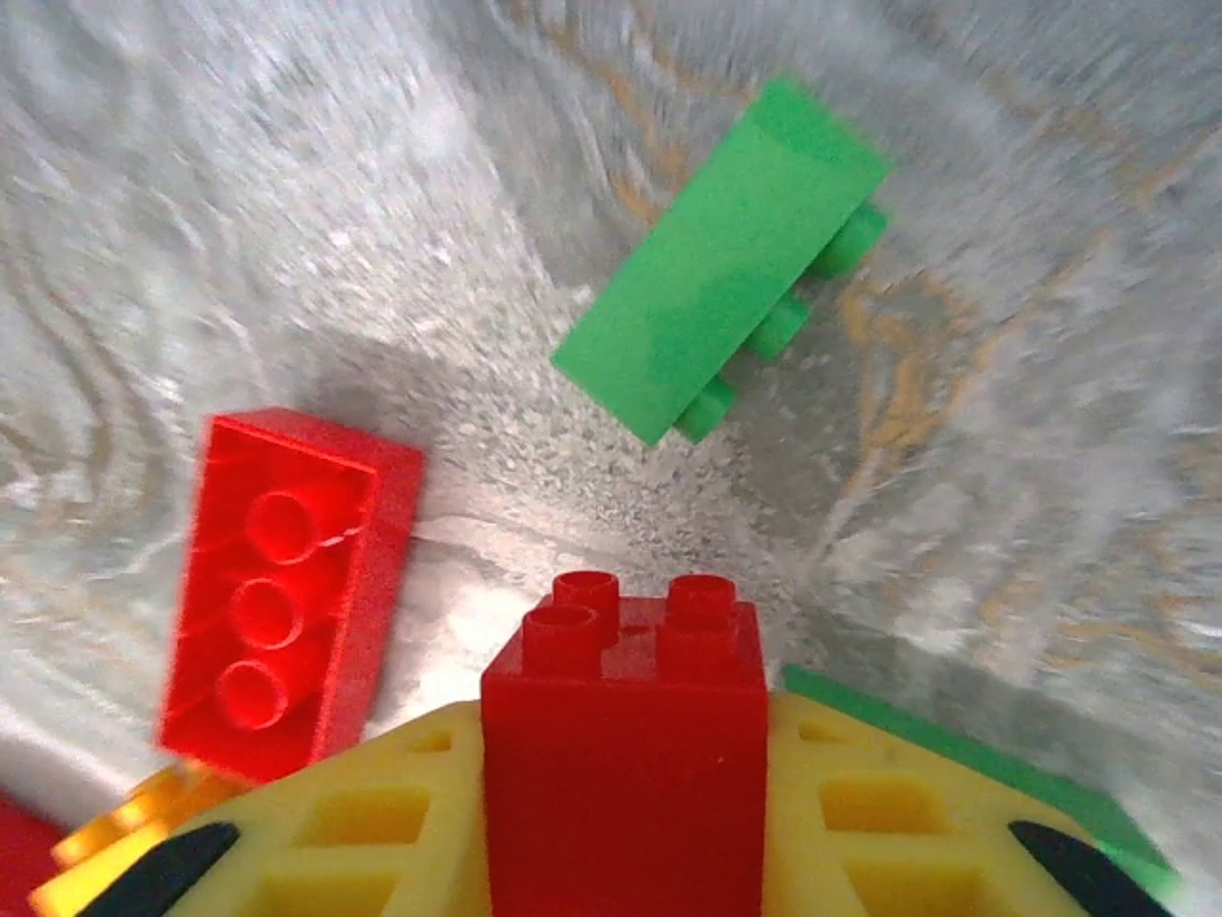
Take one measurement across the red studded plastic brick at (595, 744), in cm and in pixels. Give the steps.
Real size ≈ 3.0 cm
Opposite edges: (485, 744), (764, 744)
Size in the image = 764 − 485 = 279 px
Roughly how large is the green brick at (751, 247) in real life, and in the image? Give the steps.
Real size ≈ 4.7 cm
Opposite edges: (615, 415), (847, 131)
Size in the image = √((847 − 615)² + (415 − 131)²) = 367 px
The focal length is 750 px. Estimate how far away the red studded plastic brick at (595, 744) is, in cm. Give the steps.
Depth = focal length × real size / size in the image = 750 × 3.0 / 279 = 8.1 cm
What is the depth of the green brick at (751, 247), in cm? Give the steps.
Depth = focal length × real size / size in the image = 750 × 4.7 / 367 = 9.6 cm
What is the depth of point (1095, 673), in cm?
12.9
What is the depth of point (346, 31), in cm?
13.3
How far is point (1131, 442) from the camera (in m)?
0.123
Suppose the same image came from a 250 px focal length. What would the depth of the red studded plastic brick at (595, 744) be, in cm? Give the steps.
Depth = focal length × real size / size in the image = 250 × 3.0 / 279 = 2.7 cm
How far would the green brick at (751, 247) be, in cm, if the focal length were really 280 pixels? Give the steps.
Depth = focal length × real size / size in the image = 280 × 4.7 / 367 = 3.6 cm
